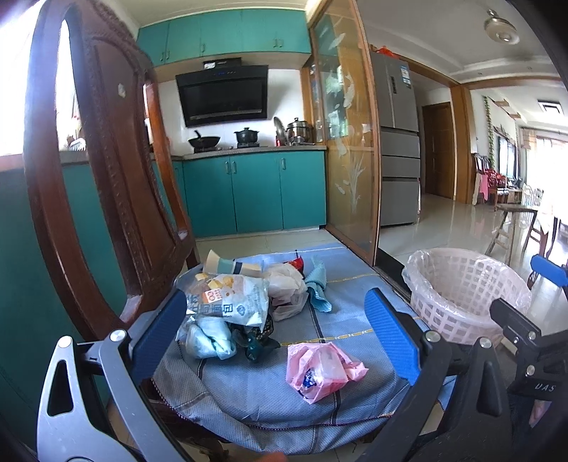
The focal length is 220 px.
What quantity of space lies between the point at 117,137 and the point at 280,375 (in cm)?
38.9

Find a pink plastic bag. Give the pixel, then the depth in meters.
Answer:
[319,370], 0.173 meters

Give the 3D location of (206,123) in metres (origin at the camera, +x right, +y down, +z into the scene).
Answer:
(-0.714, -1.092, 1.988)

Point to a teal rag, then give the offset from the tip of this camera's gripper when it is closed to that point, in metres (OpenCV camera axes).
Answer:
[317, 288], offset (0.071, 0.065, 0.227)

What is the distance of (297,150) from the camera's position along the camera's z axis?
1.806 meters

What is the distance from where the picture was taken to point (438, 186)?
3716 mm

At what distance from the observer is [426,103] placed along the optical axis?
11.080 feet

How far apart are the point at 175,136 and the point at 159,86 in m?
0.686

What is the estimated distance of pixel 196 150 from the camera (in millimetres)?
1855

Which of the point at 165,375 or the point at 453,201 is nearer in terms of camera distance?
the point at 165,375

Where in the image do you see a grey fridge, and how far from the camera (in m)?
(397, 141), 1.742 m

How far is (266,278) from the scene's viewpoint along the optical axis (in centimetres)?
32.1

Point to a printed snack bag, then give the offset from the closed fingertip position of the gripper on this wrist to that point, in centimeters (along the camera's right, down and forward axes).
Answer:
(231, 302), offset (-5.2, 5.1, 11.4)

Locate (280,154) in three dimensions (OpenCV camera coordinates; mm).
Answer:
(45, -641, 1794)

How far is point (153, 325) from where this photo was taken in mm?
73

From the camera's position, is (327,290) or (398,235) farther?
(398,235)

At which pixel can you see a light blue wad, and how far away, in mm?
[209, 341], 236 mm

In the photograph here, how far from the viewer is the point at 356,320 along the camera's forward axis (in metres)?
0.300

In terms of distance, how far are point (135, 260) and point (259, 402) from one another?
9.05 inches

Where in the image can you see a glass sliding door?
[348,160]

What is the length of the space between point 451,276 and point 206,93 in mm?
2251

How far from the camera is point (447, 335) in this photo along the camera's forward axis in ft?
0.702

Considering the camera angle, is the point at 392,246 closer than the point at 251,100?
Yes
